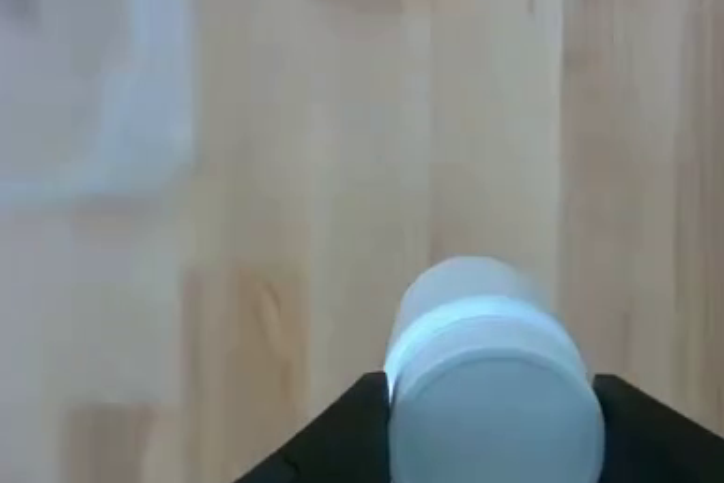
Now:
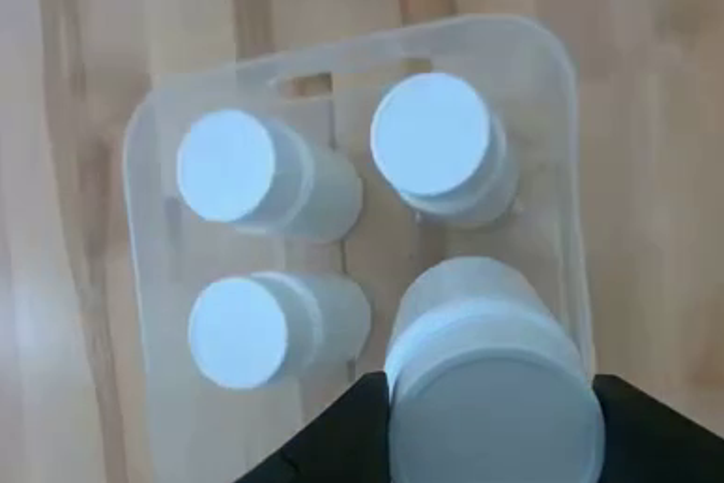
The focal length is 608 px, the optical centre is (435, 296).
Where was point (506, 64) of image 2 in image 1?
out of view
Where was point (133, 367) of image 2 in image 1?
out of view
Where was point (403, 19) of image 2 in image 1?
out of view
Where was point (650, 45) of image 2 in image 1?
out of view
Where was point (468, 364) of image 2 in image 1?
moved
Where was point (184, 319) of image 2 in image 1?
out of view
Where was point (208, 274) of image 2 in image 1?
out of view
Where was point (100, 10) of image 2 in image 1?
out of view
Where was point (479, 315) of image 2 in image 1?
moved
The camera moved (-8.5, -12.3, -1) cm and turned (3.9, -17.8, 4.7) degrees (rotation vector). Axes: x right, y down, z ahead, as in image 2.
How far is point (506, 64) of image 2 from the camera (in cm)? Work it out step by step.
Match in image 1: out of view, so can't triangulate
Depth by eye ≈ 24.7 cm
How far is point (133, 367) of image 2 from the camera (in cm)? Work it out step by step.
Match in image 1: out of view, so can't triangulate
Depth by eye ≈ 28.5 cm
